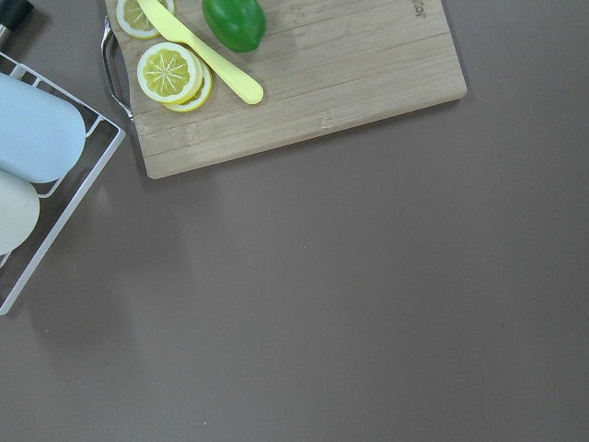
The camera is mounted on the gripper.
the depth at the point at (79, 162)?
=> Around 442 mm
How distant is the point at (550, 222) from the point at (465, 40)?
=> Around 205 mm
distance camera the point at (465, 40)
=> Around 441 mm
Can you tell how far the point at (480, 301) is from the camera?
=> Around 426 mm
How far is it from the point at (487, 313) over to the point at (480, 301)?
=> Around 13 mm
In the actual world, the point at (79, 162) is how far from the point at (453, 269)?
=> Around 396 mm
Looking at this photo, what's the depth of the point at (453, 269)?
=> Around 428 mm
